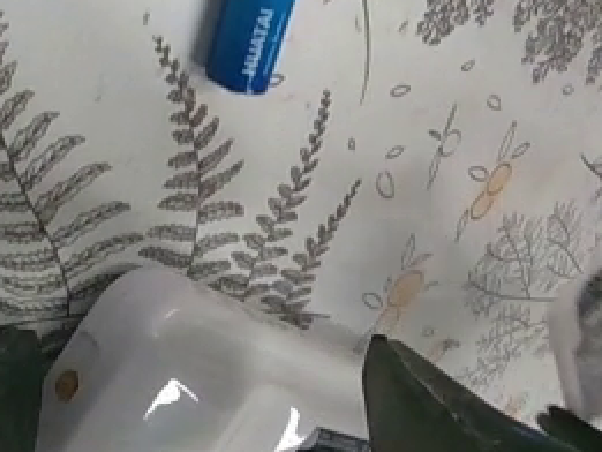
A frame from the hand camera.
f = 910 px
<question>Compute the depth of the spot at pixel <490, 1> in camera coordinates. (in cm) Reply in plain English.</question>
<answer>Estimated at 19.1 centimetres.</answer>
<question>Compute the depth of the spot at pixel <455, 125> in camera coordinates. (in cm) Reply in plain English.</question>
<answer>I'd estimate 20.7 centimetres.</answer>
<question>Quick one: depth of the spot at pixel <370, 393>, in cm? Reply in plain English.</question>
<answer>Maybe 14.4 centimetres.</answer>
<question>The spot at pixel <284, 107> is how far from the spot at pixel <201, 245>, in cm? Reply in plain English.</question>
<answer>The distance is about 2.9 centimetres.</answer>
